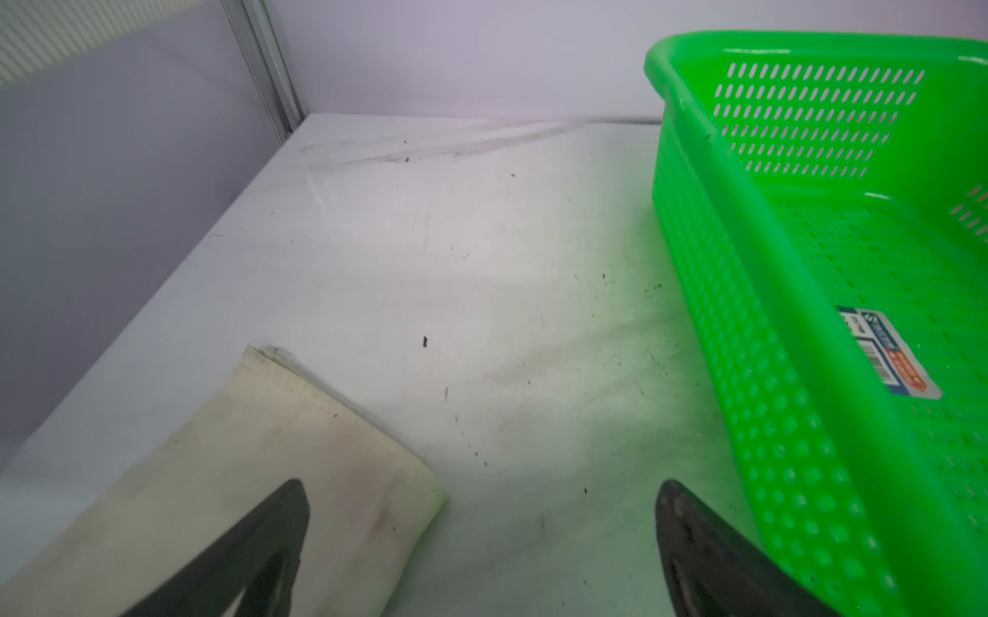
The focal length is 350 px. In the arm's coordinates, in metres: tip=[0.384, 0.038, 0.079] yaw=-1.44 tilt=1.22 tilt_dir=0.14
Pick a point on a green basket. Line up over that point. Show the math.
Green basket: at (821, 191)
Where the gripper would land: (486, 552)
Offset right in the image ~ 0.277 m
Offset up in the image ~ 0.224 m
Image right, in the arm's axes = (cos(yaw), sin(yaw)) = (cos(-1.44), sin(-1.44)) = (0.130, -0.991)
Image up, in the arm's axes = (-sin(yaw), cos(yaw)) = (0.991, 0.130)
Move = offset right * image right + offset up * image up = 0.277 * (0.130, -0.991) + 0.224 * (0.991, 0.130) = (0.258, -0.245) m
New position = tip + move = (0.384, 0.038) + (0.258, -0.245) = (0.642, -0.207) m
Distance to move = sqrt(0.258**2 + (-0.245)**2) = 0.356 m
Already lined up (within 0.02 m)? 0.356 >= 0.02, so no
